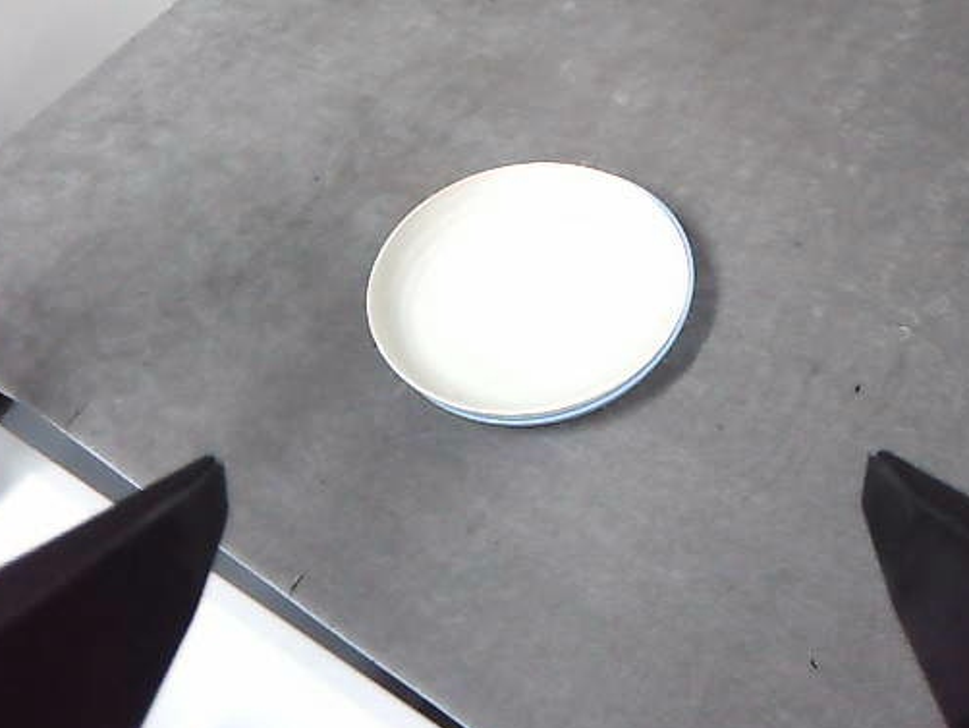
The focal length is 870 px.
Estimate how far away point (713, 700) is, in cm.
40.9
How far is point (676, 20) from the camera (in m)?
0.710
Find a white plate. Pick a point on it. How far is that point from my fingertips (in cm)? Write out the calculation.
Where the fingertips would meet: at (551, 482), depth ≈ 12.3 cm
White plate: at (531, 290), depth ≈ 56.5 cm
Forward = object depth - fingertip depth = 56.5 - 12.3 = 44.2 cm
Right of the fingertips ≈ -0.9 cm
Down from the fingertips ≈ -1.8 cm
Distance = √(forward² + right² + down²) = √(44.2² + (-0.9)² + (-1.8)²) = 44.2 cm
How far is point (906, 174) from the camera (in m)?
0.567
